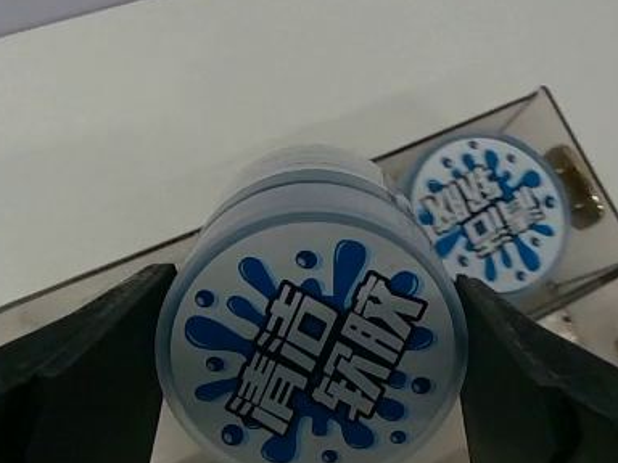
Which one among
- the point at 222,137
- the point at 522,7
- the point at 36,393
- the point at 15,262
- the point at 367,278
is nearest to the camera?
the point at 36,393

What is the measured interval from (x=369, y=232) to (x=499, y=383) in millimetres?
36

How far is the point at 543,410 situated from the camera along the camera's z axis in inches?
3.12

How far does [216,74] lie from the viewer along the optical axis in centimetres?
30.1

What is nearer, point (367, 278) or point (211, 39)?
point (367, 278)

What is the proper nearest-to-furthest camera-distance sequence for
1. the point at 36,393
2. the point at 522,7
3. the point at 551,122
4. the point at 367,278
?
the point at 36,393 < the point at 367,278 < the point at 551,122 < the point at 522,7

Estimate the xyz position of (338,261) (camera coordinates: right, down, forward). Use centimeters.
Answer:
(0.6, 0.6, 12.0)

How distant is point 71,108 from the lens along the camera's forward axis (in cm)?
28.7

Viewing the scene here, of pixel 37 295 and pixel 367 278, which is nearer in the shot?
pixel 367 278

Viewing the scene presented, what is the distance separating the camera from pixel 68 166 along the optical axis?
11.03 inches

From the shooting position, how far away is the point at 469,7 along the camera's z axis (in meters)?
0.330

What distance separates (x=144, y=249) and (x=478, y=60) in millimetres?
192

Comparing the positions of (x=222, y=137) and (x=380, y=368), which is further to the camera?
(x=222, y=137)

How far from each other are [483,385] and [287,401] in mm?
39

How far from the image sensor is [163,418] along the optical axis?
10.19 inches

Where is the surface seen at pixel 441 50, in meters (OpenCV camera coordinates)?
(0.069, -0.094, 0.322)

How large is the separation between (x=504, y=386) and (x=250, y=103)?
0.225 meters

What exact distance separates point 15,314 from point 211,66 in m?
0.143

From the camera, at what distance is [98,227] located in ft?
0.904

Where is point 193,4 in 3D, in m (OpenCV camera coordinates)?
(-0.056, -0.111, 0.307)

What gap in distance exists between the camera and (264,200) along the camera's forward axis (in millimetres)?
125

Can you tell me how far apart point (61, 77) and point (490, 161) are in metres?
0.193

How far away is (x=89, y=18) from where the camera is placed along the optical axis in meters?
0.298
